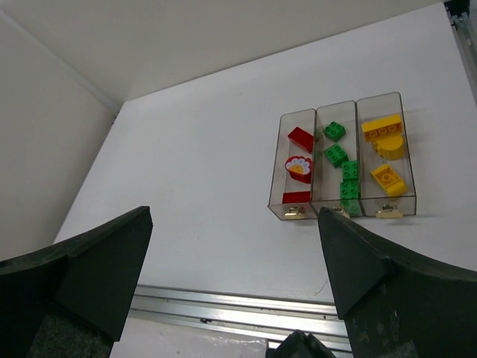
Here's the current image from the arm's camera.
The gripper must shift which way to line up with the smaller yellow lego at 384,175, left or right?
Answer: right
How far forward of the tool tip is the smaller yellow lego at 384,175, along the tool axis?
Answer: Roughly 0.248 m.
